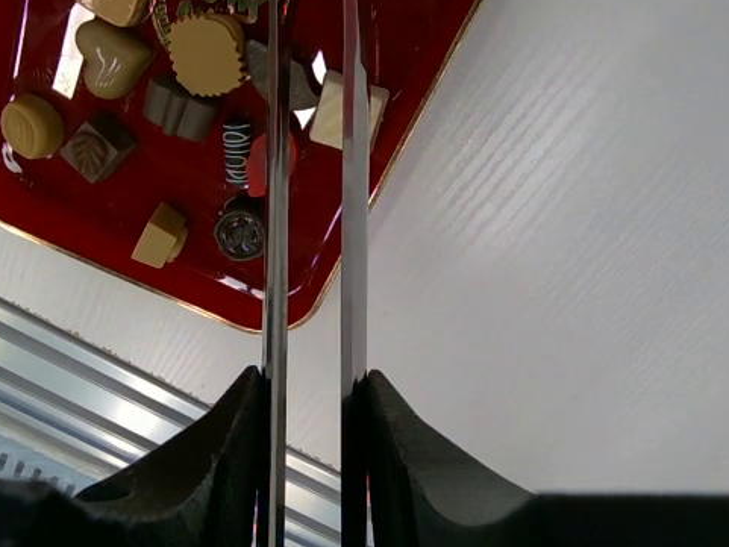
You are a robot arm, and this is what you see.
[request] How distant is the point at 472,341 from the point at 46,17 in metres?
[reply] A straight line from the point at 46,17 to the point at 472,341 would be 0.231 m long.
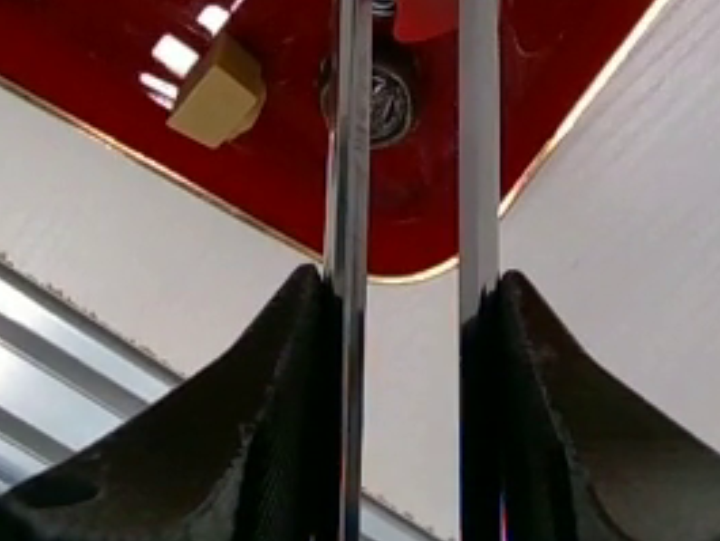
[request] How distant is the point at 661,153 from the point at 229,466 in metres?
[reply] A straight line from the point at 229,466 to the point at 661,153 would be 0.223 m long.
